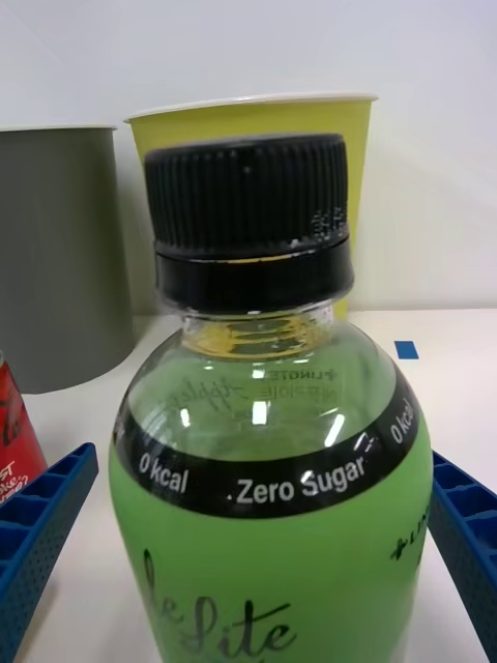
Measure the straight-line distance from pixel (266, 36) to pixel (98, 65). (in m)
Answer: Approx. 0.173 metres.
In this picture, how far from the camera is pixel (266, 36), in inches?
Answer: Approx. 15.1 inches.
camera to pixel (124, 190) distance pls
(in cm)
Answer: Approx. 46.7 centimetres.
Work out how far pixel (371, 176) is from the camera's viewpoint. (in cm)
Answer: Approx. 43.0 centimetres.
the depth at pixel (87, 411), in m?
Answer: Approx. 0.360 metres.
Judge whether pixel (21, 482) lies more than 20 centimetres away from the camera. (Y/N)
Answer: Y.
